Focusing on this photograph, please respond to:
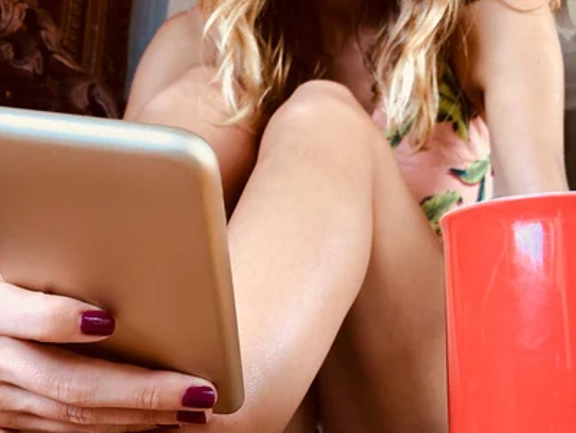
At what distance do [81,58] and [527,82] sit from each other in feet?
2.70

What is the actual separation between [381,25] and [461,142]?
17 centimetres

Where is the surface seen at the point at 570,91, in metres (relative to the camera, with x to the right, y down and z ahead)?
(0.89, -0.39, 2.35)

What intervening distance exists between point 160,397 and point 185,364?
0.02m

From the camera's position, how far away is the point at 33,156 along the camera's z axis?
262 mm

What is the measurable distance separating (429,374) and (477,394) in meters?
0.35

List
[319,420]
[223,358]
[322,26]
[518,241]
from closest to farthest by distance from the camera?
[518,241] < [223,358] < [319,420] < [322,26]

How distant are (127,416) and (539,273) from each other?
21cm

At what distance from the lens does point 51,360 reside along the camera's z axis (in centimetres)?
35

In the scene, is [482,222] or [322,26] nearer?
[482,222]

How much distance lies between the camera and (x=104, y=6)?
136 cm

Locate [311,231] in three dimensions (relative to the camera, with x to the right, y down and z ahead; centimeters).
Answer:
(1, 1, 43)

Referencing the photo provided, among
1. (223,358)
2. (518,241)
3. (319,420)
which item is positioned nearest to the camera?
(518,241)

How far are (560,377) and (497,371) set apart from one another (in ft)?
0.07

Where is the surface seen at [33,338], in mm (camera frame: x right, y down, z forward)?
(-115, 55, 333)

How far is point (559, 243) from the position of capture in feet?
0.82

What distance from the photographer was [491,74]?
0.83 m

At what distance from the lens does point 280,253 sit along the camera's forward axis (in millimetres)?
419

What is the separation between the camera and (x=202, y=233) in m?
0.26

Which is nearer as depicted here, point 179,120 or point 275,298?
point 275,298

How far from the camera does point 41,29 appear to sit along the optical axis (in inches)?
40.1

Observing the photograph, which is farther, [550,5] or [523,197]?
[550,5]

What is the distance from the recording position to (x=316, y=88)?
1.80 feet
